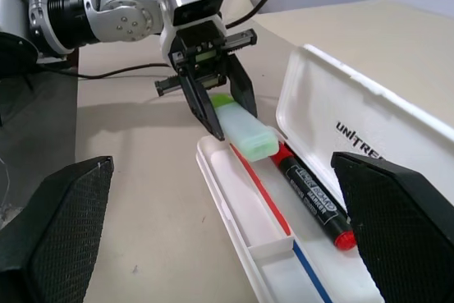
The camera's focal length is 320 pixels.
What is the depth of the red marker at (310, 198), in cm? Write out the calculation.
Real size ≈ 2.1 cm
Edge pixels: (303, 204), (325, 189)
Size in pixels = √((325 - 303)² + (204 - 189)²) = 27 px
Distance = focal length · real size / size in pixels = 320 · 2.1 / 27 = 24.9 cm
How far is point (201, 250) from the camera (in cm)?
23.9
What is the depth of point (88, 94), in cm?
45.6
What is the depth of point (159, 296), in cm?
21.1
